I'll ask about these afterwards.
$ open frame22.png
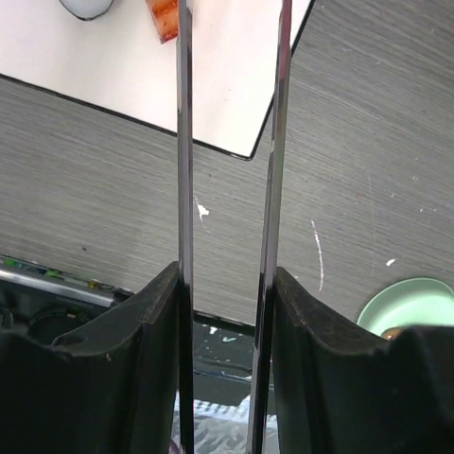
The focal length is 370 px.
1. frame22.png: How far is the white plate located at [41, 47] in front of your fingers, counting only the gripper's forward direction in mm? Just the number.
152
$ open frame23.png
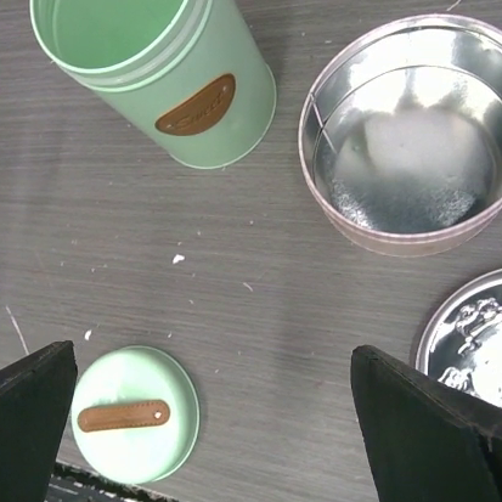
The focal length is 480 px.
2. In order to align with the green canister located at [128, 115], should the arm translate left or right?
left
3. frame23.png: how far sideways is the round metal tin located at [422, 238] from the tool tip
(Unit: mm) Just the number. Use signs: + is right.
120
